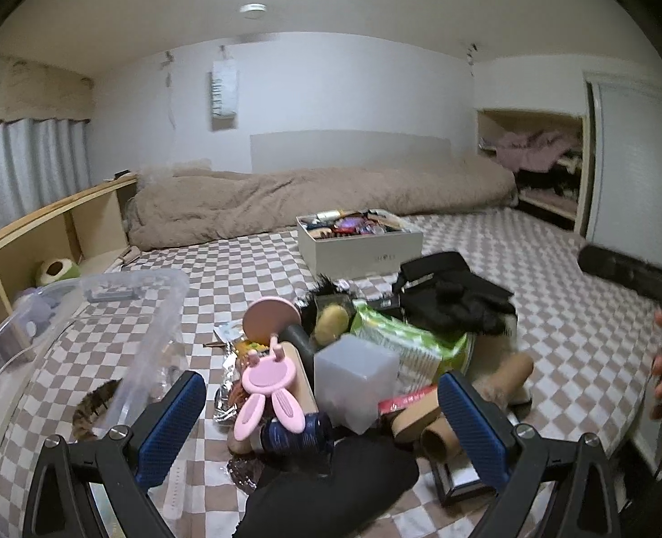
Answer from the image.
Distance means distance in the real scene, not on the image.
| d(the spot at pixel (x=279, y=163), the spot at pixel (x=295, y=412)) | 124.0 centimeters |
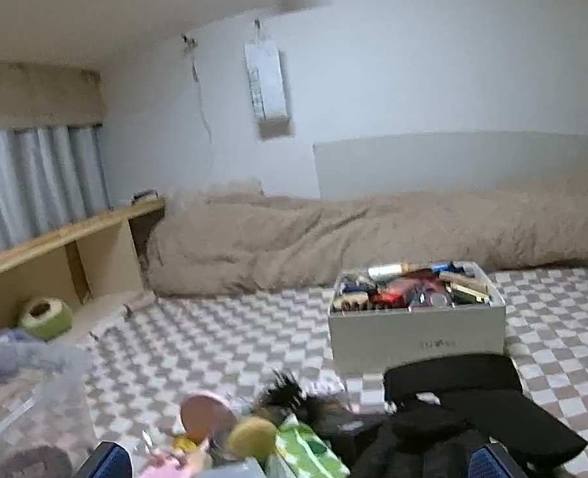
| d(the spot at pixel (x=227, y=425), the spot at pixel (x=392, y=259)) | 74.4 centimeters |
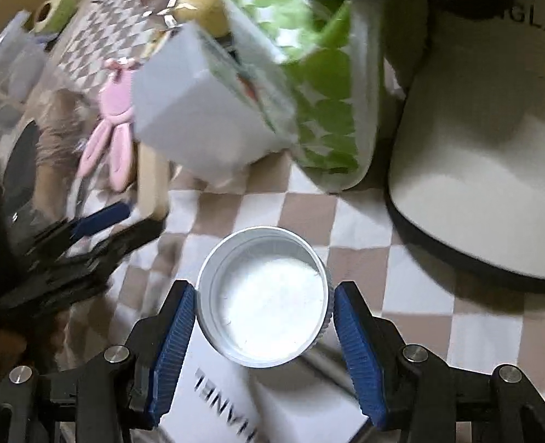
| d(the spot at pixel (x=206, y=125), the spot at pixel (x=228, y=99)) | 2.4 centimeters |
